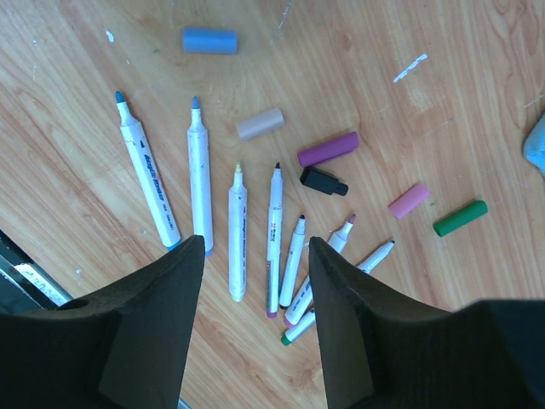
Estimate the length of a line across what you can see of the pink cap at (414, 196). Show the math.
Actual span ~ 3.1 cm
Endpoints: (393, 213), (426, 187)
Span in pixels = sqrt((426 - 393)**2 + (213 - 187)**2) = 42 px
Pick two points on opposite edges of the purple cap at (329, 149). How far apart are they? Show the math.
Actual span ~ 4.3 cm
Endpoints: (299, 161), (359, 139)
Span in pixels = sqrt((359 - 299)**2 + (161 - 139)**2) = 64 px
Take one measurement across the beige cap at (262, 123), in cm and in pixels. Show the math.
Actual span ~ 3.0 cm
Endpoints: (239, 133), (282, 115)
Span in pixels = sqrt((282 - 239)**2 + (133 - 115)**2) = 47 px
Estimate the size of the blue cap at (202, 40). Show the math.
Actual span ~ 3.0 cm
Endpoints: (183, 39), (237, 42)
Span in pixels = sqrt((237 - 183)**2 + (42 - 39)**2) = 54 px
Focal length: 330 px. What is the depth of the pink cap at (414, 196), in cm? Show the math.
Distance = focal length * actual span / span in pixels = 330 * 3.1 / 42 = 24.4 cm
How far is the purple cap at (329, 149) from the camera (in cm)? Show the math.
Distance = focal length * actual span / span in pixels = 330 * 4.3 / 64 = 22.2 cm
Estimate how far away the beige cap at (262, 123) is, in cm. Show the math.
Distance = focal length * actual span / span in pixels = 330 * 3.0 / 47 = 21.1 cm
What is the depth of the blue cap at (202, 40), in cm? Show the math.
Distance = focal length * actual span / span in pixels = 330 * 3.0 / 54 = 18.3 cm
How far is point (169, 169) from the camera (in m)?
0.223
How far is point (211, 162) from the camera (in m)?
0.225
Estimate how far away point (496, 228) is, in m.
0.283
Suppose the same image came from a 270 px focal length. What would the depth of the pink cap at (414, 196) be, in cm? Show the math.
Distance = focal length * actual span / span in pixels = 270 * 3.1 / 42 = 19.9 cm
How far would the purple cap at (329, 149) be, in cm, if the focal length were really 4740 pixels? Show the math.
Distance = focal length * actual span / span in pixels = 4740 * 4.3 / 64 = 318.5 cm
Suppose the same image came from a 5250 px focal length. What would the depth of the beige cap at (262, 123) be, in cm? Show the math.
Distance = focal length * actual span / span in pixels = 5250 * 3.0 / 47 = 335.1 cm
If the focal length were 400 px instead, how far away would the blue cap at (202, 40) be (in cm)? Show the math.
Distance = focal length * actual span / span in pixels = 400 * 3.0 / 54 = 22.2 cm
